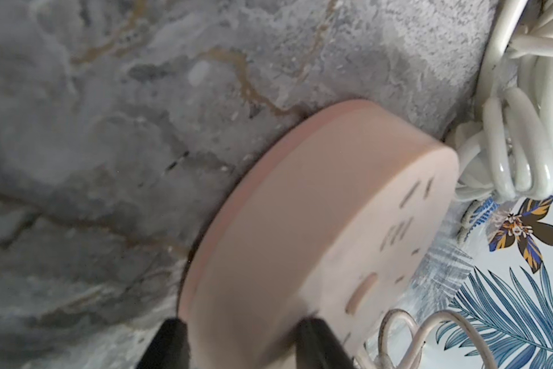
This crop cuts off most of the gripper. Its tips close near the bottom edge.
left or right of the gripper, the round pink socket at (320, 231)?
right
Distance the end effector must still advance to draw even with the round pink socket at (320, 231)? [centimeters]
0.6
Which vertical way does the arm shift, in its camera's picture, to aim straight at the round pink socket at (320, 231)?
up
